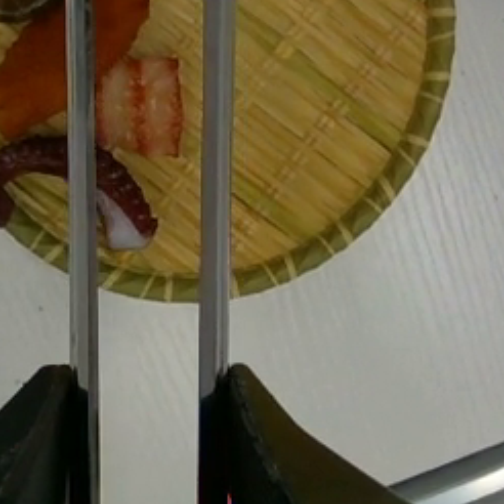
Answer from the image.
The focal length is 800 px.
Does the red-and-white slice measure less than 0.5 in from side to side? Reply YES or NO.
NO

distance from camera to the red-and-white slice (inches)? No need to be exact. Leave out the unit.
11

